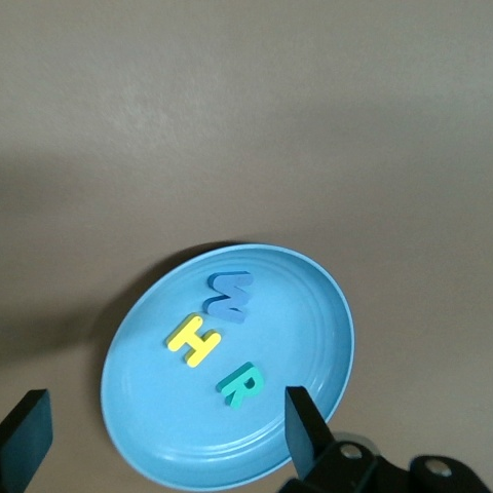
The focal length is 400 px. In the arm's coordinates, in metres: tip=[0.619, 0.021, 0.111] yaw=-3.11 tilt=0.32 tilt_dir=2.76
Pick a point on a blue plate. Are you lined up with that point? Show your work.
Blue plate: at (275, 318)
Spot straight below the gripper: (133, 308)
Offset right in the picture ≈ 0.113 m
Offset up in the picture ≈ -0.033 m
Picture right, in the arm's axes = (cos(yaw), sin(yaw)) = (cos(-3.11), sin(-3.11)) = (-1.000, -0.032)
Picture up, in the arm's axes = (-sin(yaw), cos(yaw)) = (0.032, -1.000)
Move = offset right × picture right + offset up × picture up = 0.113 × (-1.000, -0.032) + (-0.033) × (0.032, -1.000) = (-0.114, 0.029) m
Target = tip + move = (0.619, 0.021) + (-0.114, 0.029) = (0.505, 0.050) m
Distance to move = √((-0.114)² + 0.029²) = 0.118 m
Lined up (within 0.02 m)? 0.118 ≥ 0.02, so no
